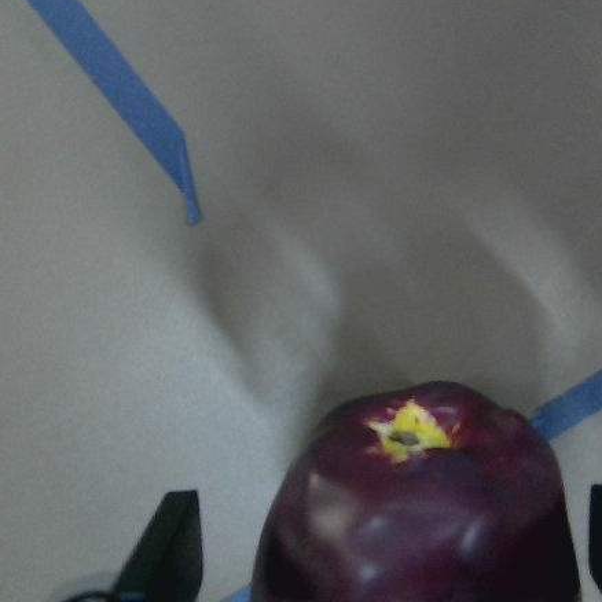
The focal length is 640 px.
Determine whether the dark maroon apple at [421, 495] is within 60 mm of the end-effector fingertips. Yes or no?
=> Yes.
